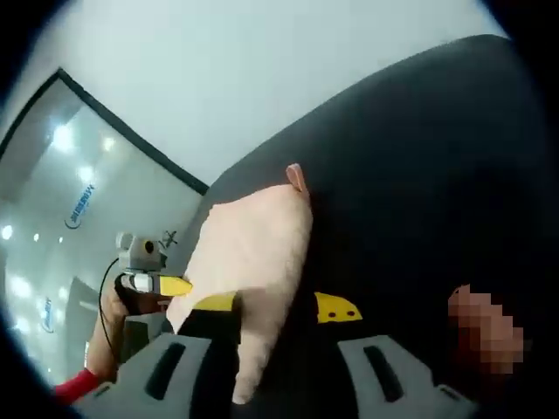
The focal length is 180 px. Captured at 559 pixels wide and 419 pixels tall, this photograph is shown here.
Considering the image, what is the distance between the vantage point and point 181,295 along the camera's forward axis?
7.77 inches

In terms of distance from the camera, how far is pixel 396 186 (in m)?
0.114

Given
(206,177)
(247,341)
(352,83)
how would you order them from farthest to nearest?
(206,177)
(352,83)
(247,341)

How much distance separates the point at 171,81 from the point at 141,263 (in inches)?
20.32

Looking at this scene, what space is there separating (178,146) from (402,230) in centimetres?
82.0

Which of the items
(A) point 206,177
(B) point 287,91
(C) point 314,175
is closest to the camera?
(C) point 314,175

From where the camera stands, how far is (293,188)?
152mm

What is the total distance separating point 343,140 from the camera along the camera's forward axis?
204 mm

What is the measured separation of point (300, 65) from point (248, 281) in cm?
40.2

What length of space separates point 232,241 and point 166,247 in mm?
786

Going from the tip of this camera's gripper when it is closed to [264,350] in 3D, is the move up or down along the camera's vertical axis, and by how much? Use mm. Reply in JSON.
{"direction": "down", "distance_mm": 34}

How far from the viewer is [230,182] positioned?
1.777 feet

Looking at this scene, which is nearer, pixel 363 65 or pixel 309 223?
pixel 309 223

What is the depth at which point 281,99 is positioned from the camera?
0.396 meters

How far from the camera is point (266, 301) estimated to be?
10.9cm

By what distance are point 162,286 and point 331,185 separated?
0.802 ft

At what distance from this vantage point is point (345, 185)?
0.522ft

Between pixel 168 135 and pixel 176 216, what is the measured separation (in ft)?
1.279

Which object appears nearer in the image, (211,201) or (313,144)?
(313,144)

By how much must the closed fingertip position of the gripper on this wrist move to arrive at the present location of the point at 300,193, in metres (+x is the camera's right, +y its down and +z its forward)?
(0.007, -0.068, 0.021)

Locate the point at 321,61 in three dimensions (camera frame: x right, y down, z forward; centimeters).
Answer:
(8.8, -29.9, 27.9)

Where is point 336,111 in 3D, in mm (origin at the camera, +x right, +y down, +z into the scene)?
(99, -166, 272)

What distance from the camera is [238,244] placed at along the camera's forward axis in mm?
153

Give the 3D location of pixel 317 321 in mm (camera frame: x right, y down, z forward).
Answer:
(19, 54, 75)

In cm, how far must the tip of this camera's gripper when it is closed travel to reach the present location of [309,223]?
4.7

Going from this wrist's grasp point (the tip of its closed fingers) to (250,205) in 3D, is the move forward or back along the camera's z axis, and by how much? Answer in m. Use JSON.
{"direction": "forward", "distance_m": 0.038}

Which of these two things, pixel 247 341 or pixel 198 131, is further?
pixel 198 131
